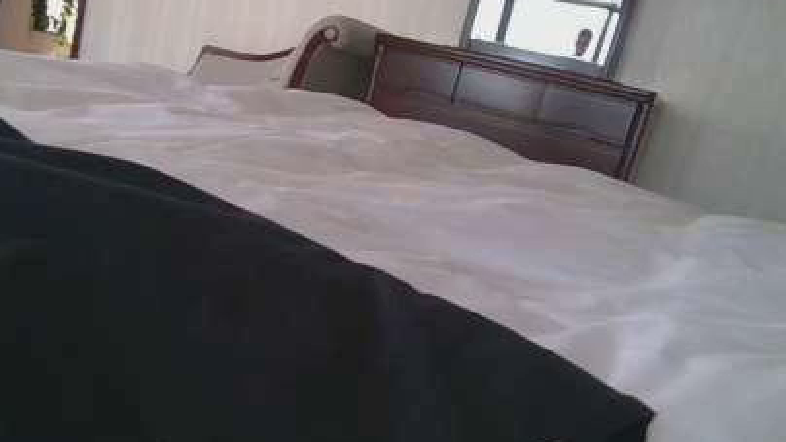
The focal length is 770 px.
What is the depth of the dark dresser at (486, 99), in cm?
311.6
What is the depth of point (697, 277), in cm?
61.1
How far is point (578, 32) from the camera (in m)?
3.289
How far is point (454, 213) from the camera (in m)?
0.625
